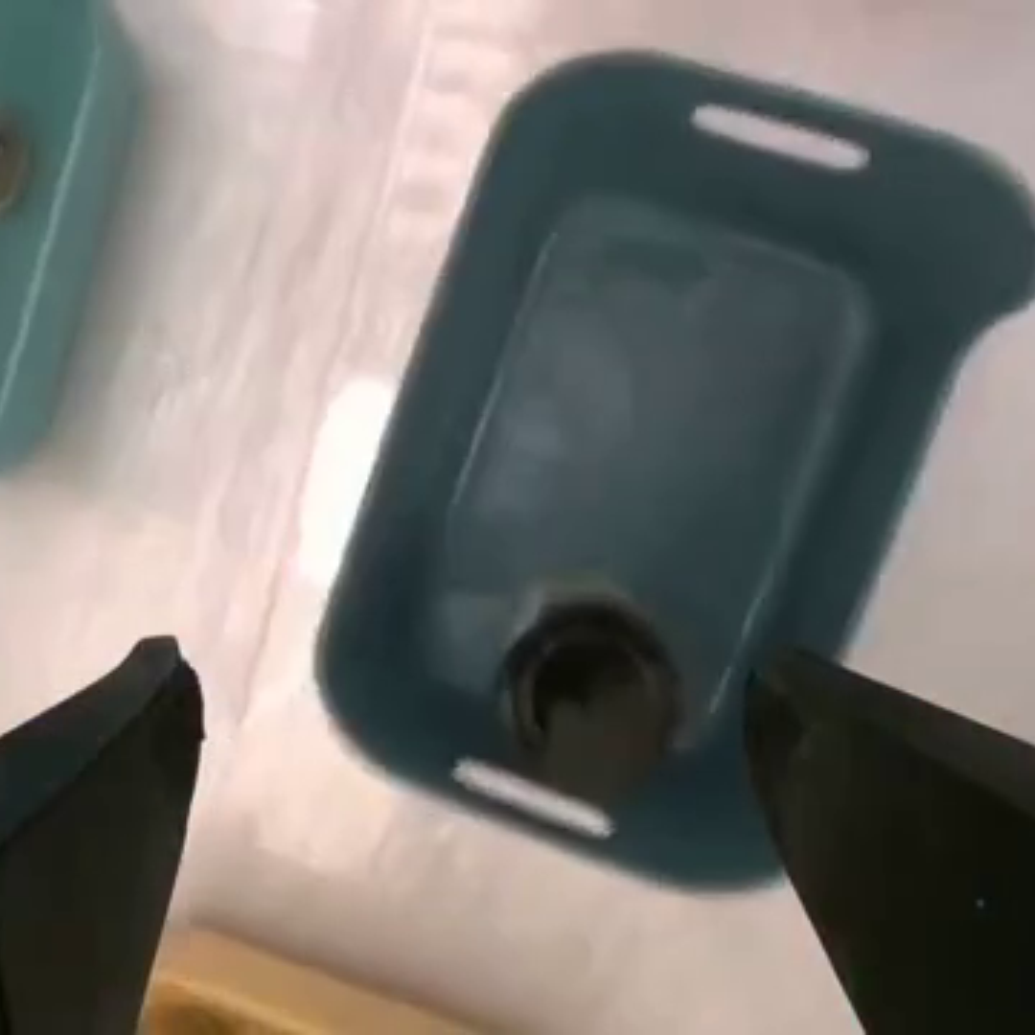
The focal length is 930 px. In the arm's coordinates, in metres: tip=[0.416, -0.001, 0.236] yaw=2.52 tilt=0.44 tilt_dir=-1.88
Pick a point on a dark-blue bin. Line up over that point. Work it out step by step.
Dark-blue bin: at (723, 432)
Spot straight below the gripper: (504, 626)
Gap right in the image ≈ 0.073 m
Gap up in the image ≈ 0.065 m
Image right, in the arm's axes = (cos(yaw), sin(yaw)) = (cos(2.52), sin(2.52)) = (-0.813, 0.582)
Image up, in the arm's axes = (-sin(yaw), cos(yaw)) = (-0.582, -0.813)
Move = gap right × image right + gap up × image up = 0.073 × (-0.813, 0.582) + 0.065 × (-0.582, -0.813) = (-0.097, -0.010) m
Target = tip + move = (0.416, -0.001) + (-0.097, -0.010) = (0.319, -0.011) m
Length of the move = √((-0.097)² + (-0.010)²) = 0.098 m
Already lined up (within 0.02 m)? 0.098 ≥ 0.02, so no
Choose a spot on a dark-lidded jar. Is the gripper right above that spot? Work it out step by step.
Dark-lidded jar: at (590, 682)
Spot straight below the gripper: (504, 626)
Gap right in the image ≈ 0.021 m
Gap up in the image ≈ -0.009 m
Image right, in the arm's axes = (cos(yaw), sin(yaw)) = (cos(2.52), sin(2.52)) = (-0.813, 0.582)
Image up, in the arm's axes = (-sin(yaw), cos(yaw)) = (-0.582, -0.813)
Move = gap right × image right + gap up × image up = 0.021 × (-0.813, 0.582) + (-0.009) × (-0.582, -0.813) = (-0.012, 0.020) m
Target = tip + move = (0.416, -0.001) + (-0.012, 0.020) = (0.404, 0.019) m
Length of the move = √((-0.012)² + 0.020²) = 0.023 m
Lined up (within 0.02 m)? 0.023 ≥ 0.02, so no
